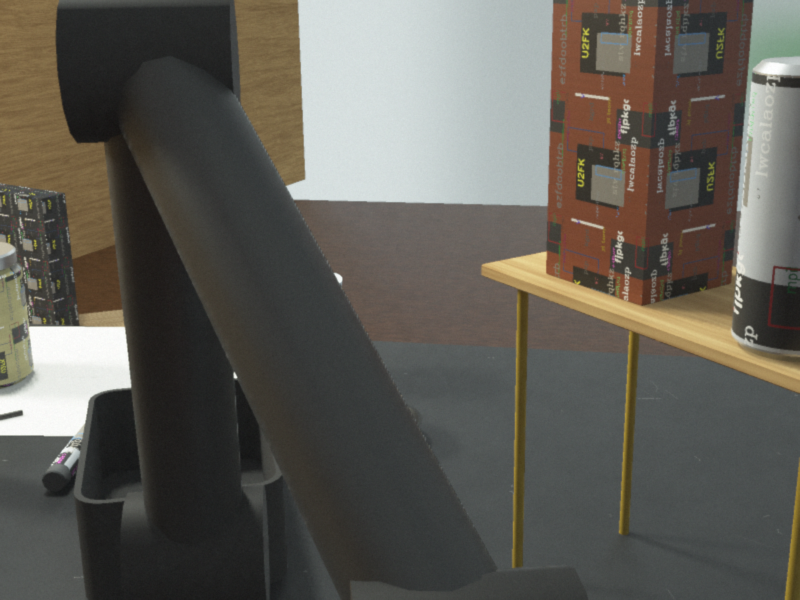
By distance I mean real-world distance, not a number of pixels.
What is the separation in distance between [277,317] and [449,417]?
618mm

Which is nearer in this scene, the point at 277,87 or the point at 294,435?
the point at 294,435

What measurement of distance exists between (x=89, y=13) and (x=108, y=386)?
2.210 feet

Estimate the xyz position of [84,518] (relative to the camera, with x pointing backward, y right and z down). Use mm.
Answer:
(-674, -196, 136)

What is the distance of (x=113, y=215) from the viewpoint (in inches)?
18.21

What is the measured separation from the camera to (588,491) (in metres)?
0.825

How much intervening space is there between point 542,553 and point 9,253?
0.590 metres

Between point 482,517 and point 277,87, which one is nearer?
point 482,517

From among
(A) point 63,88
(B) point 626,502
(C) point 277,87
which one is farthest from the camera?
(C) point 277,87

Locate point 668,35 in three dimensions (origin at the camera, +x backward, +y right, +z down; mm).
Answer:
(-544, 135, -133)

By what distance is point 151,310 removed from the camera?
0.465 metres

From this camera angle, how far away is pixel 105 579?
68.3 cm

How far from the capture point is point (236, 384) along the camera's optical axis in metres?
0.862

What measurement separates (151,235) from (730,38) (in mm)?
321

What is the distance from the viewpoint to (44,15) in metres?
4.299

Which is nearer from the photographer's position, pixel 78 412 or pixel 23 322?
pixel 78 412

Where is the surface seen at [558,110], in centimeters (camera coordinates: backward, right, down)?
(-60.9, 8.9, -10.6)

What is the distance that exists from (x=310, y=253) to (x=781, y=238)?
22.6 centimetres

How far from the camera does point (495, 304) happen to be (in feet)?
12.839

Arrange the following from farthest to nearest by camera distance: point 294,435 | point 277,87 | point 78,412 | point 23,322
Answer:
1. point 277,87
2. point 23,322
3. point 78,412
4. point 294,435

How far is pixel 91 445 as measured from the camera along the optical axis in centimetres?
77.6

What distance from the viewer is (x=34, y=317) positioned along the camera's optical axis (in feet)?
7.014

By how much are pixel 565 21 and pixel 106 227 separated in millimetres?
4404
